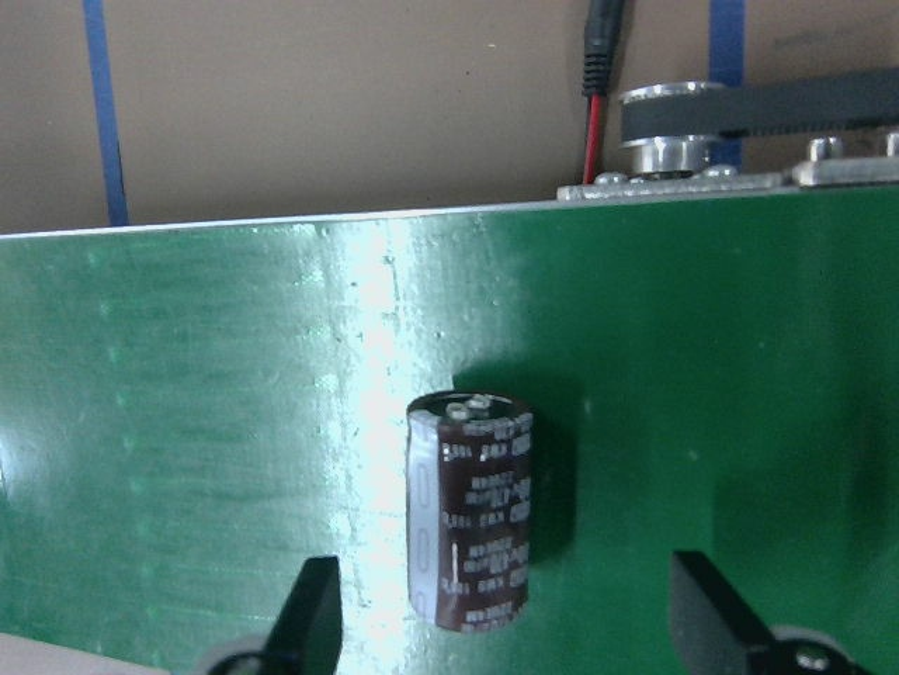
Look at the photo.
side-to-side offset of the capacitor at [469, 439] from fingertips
Probably 0.008 meters left.
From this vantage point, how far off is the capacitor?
Depth: 0.145 meters.
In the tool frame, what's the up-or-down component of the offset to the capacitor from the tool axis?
0.038 meters up in the tool frame.
